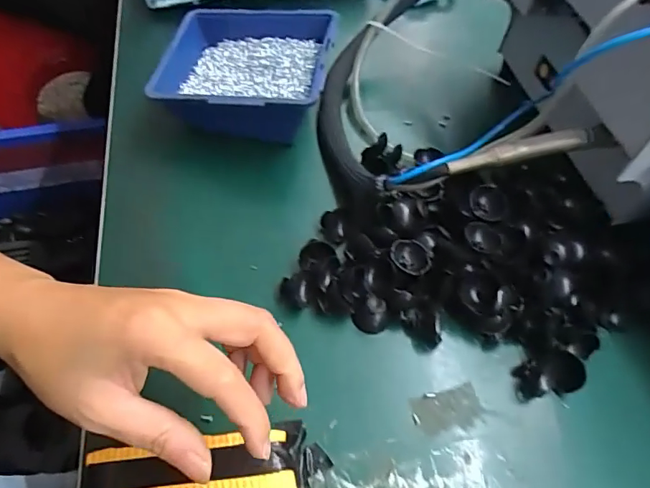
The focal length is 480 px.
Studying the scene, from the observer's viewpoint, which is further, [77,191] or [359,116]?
[77,191]

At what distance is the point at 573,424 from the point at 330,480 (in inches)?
6.40

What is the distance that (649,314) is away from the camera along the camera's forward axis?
0.346 metres

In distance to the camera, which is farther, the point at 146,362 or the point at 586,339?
the point at 586,339

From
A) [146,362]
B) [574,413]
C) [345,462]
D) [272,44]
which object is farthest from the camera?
[272,44]

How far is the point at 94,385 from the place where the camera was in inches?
7.84

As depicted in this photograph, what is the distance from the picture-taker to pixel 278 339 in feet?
0.752

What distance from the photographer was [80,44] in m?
1.133

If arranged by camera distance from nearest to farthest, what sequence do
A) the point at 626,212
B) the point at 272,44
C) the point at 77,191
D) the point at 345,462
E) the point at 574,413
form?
the point at 345,462 < the point at 574,413 < the point at 626,212 < the point at 272,44 < the point at 77,191

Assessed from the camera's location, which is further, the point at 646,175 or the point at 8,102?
the point at 8,102

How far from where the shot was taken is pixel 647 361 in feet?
1.117

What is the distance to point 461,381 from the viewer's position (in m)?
0.322

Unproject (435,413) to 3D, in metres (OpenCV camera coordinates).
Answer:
(0.069, 0.108, 0.307)

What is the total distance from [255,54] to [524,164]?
25.5 cm

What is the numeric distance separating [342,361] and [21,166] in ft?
2.989

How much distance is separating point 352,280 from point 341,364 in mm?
59

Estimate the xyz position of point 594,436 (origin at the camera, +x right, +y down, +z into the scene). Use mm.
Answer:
(172, 124, 314)

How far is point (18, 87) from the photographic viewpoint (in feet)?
3.644

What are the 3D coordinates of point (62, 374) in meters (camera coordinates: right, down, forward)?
(-0.112, 0.055, 0.199)

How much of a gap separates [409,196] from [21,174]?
0.901 m

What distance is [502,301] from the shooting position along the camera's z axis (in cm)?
32.4

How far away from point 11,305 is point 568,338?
1.095 feet

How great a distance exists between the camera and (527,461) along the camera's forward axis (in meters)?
0.298
